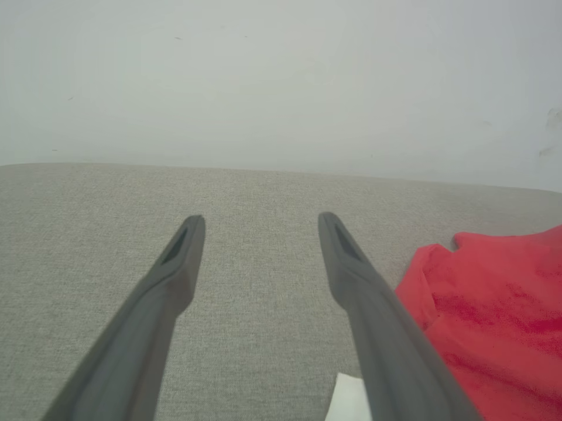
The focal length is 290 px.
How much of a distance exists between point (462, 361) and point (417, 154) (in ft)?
1.753

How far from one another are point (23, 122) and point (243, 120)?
0.428m

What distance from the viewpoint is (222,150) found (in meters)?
0.596

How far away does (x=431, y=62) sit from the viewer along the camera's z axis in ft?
1.753

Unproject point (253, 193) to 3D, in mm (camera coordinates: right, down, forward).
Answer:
(-37, -23, 382)

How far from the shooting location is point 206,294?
24.3 centimetres

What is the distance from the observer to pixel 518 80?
569 mm

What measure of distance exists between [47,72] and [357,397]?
0.660m

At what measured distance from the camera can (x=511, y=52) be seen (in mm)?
535

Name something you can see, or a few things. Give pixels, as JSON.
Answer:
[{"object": "garment", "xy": [534, 316]}]

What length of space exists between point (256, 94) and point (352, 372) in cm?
48.1

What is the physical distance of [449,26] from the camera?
501 millimetres

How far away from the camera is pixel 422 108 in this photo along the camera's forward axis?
58.6 cm

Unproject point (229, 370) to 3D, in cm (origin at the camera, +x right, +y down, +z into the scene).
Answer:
(-3.6, 11.0, 19.8)

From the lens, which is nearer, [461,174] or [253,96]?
[253,96]

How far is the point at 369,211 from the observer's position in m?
0.374

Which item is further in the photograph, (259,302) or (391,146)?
(391,146)

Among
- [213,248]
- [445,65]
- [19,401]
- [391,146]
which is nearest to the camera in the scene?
[19,401]
